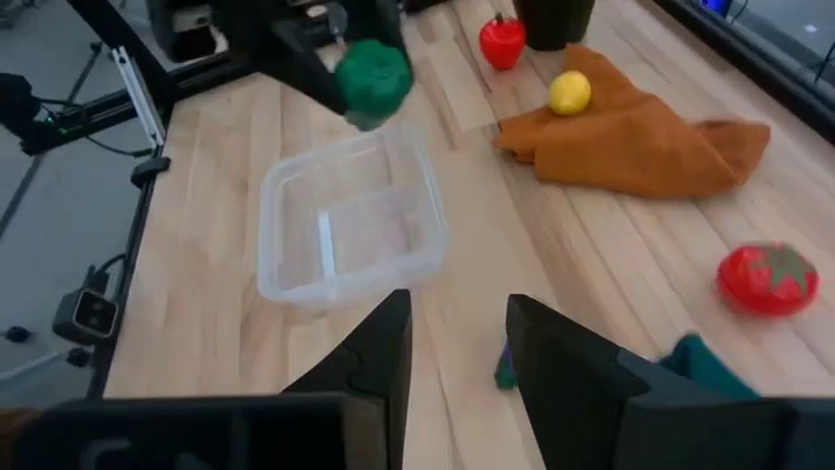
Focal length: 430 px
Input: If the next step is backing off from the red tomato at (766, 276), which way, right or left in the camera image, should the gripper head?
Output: left
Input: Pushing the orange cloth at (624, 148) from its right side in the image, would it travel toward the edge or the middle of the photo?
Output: the middle
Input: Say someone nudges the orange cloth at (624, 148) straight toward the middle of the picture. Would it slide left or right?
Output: left
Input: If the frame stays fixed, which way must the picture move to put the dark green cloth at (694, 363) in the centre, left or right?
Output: left
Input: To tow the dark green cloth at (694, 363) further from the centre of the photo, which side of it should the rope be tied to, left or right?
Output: right
